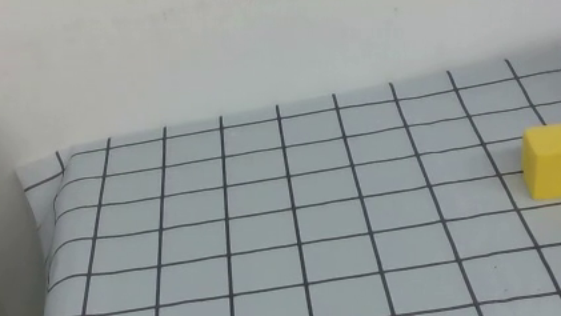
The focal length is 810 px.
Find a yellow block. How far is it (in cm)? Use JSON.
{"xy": [555, 151], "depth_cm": 55.3}
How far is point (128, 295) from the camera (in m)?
0.57
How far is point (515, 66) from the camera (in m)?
0.72
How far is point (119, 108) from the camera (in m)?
0.73
